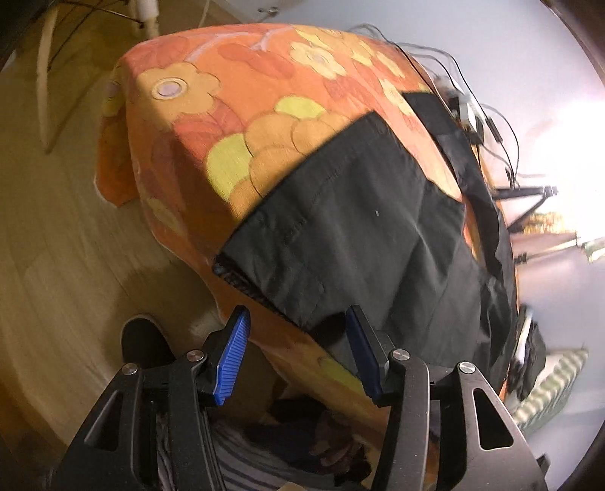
Operator: How far away does the spot at pixel (344,281) sit from the point where this was shot, in millimetres? Just the number.
Robot: 129
Operator: dist the orange flower-print cloth at pixel (227,113) to the black woven-cloth pants at pixel (359,212), in millimetres? Just the number.
Robot: 106
Operator: Would you say the orange flower-print cloth at pixel (227,113) or the black woven-cloth pants at pixel (359,212) is farther from the camera?
Robot: black woven-cloth pants
Operator: depth of the spot at pixel (288,96)
In millimetres, please. Just the number.
Robot: 144
